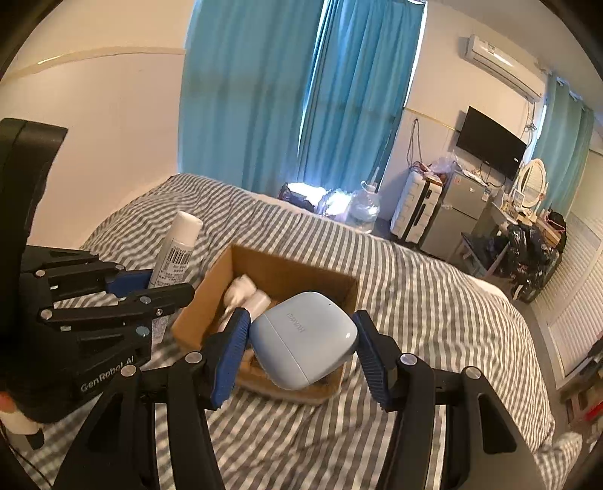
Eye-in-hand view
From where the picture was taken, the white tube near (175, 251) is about 0.135 meters away.
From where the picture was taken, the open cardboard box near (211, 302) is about 0.353 meters away.
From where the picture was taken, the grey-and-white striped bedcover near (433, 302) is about 0.412 meters away.
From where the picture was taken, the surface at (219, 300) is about 0.383 meters away.
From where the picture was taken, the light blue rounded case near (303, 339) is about 0.097 meters away.
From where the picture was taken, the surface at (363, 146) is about 2.097 meters away.
